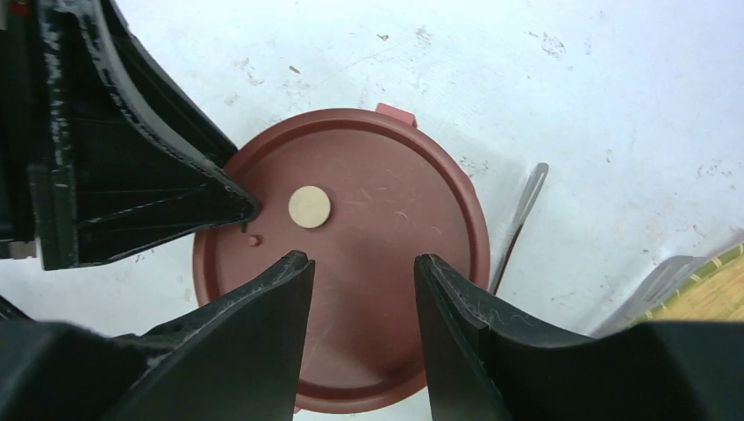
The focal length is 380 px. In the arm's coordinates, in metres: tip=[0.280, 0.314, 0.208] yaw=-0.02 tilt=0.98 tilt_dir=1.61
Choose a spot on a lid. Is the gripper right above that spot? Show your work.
Lid: at (404, 212)
Where the gripper would land: (370, 254)
Offset right in the image ≈ 0.018 m
Offset up in the image ≈ 0.021 m
Image right, in the arm's axes = (cos(yaw), sin(yaw)) = (cos(-0.02), sin(-0.02)) = (1.000, -0.020)
Image up, in the arm's axes = (-sin(yaw), cos(yaw)) = (0.020, 1.000)
Move = offset right · image right + offset up · image up = 0.018 · (1.000, -0.020) + 0.021 · (0.020, 1.000) = (0.018, 0.021) m
Target = tip + move = (0.280, 0.314) + (0.018, 0.021) = (0.298, 0.335) m
Length of the move = √(0.018² + 0.021²) = 0.028 m
Lined up (within 0.02 m)? 0.028 ≥ 0.02, so no
